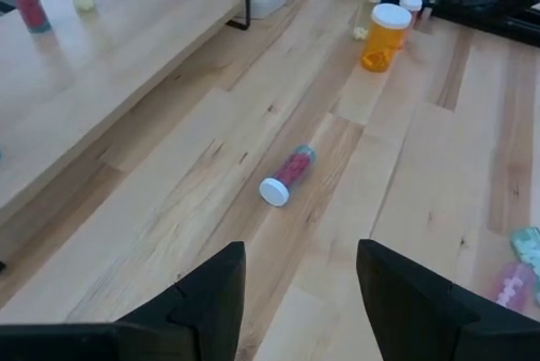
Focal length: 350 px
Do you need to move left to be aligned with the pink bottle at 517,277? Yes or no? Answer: No.
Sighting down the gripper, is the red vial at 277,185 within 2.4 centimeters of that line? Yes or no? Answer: No.
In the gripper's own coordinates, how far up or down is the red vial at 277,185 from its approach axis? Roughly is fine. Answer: Down 0.04 meters.
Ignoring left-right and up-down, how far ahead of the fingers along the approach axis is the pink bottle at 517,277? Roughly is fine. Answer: 0.14 meters.
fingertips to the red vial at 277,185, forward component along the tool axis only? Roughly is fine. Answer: 0.18 meters.
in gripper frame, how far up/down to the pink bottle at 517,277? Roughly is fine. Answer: Down 0.10 meters.
